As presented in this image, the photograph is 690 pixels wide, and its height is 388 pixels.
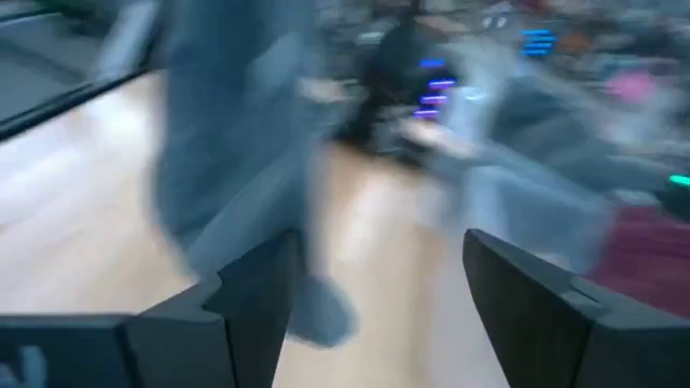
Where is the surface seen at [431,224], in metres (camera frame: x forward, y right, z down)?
(0.505, 0.125, 0.045)

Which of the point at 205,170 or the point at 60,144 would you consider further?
the point at 60,144

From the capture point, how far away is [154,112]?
0.489 m

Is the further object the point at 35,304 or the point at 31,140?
the point at 31,140

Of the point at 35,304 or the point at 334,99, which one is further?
the point at 334,99

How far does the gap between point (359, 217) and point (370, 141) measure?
0.170 m

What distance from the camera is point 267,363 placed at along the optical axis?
0.088 meters

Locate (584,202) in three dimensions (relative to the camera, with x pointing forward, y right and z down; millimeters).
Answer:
(384, 265, 10)

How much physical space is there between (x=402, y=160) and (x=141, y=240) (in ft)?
1.330

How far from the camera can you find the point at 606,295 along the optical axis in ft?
0.223

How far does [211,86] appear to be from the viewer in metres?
0.114

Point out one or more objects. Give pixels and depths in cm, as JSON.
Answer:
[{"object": "blurred grey hat", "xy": [238, 141], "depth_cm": 11.7}]

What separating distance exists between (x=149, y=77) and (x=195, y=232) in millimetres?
538

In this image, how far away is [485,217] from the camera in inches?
12.31

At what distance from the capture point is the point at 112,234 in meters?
0.333

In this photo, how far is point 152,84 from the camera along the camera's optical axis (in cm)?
54.0

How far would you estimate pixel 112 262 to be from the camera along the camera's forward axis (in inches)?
12.29

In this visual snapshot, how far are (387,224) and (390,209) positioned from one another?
3.3 cm
